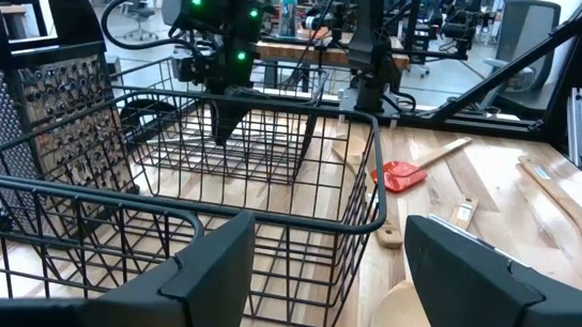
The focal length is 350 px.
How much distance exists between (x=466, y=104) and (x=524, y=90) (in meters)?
2.209

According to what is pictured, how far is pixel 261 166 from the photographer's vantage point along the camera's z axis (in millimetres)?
576

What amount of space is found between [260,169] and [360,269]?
0.866 ft

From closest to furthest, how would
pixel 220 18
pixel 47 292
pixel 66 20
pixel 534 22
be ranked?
pixel 47 292, pixel 66 20, pixel 220 18, pixel 534 22

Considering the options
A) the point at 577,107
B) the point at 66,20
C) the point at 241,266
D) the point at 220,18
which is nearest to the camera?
the point at 241,266

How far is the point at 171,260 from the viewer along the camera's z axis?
0.074 metres

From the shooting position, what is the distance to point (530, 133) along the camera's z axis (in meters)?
0.706

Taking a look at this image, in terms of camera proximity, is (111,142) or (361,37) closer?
(111,142)

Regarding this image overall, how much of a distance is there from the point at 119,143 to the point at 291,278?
0.857 feet

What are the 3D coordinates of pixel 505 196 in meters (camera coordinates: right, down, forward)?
(0.322, 0.049, 0.505)

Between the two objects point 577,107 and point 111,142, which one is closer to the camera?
point 111,142

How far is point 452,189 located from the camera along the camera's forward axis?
51.7 centimetres

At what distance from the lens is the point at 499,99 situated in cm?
228.1

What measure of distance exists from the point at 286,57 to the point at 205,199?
4.988 ft

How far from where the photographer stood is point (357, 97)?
0.743 m

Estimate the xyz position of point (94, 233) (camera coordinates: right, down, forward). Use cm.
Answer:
(-21.8, 7.8, 38.5)

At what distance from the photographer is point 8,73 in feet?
0.945

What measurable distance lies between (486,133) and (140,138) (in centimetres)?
68.8

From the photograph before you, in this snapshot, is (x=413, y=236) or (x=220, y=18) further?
(x=220, y=18)

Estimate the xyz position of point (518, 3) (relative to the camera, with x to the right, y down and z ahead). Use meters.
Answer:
(1.703, -1.197, 2.561)

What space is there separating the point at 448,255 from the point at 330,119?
0.710m

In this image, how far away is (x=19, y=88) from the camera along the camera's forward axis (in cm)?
29.8

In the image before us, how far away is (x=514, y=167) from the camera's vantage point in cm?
59.7
